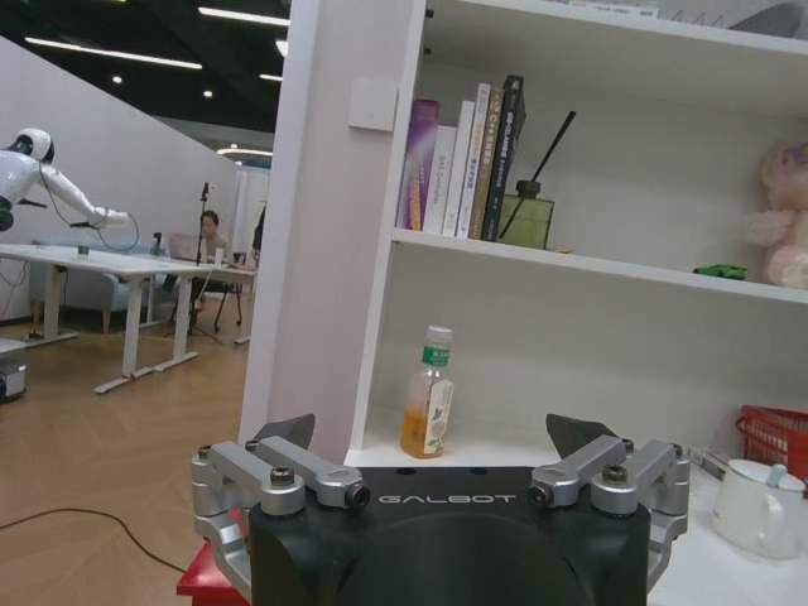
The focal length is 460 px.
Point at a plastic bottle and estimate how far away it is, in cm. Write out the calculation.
Position in the image: (431, 392)
Opposite edges: (419, 457), (441, 327)
Apparent size = √((441 − 419)² + (457 − 327)²) = 132 px
True size ≈ 19.4 cm
Distance = focal length × true size / apparent size = 460 × 19.4 / 132 = 67.6 cm
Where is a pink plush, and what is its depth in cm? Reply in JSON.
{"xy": [778, 230], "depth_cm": 74.3}
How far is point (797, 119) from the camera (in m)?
0.80
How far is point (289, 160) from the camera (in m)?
0.84
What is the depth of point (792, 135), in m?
0.81
